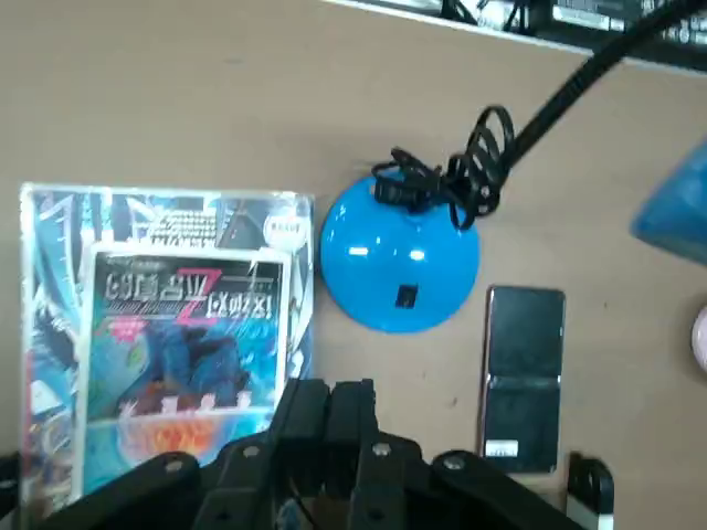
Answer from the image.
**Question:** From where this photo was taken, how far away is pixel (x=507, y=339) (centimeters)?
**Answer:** 38.1 cm.

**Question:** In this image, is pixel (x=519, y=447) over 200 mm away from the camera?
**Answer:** Yes.

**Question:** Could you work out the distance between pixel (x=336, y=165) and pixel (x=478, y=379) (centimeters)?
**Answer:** 22.6 cm.

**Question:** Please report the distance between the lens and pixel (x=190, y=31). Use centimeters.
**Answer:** 33.9 cm.

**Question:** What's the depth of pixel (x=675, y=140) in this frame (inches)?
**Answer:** 16.5 in.

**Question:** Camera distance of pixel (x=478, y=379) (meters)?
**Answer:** 0.382 m.

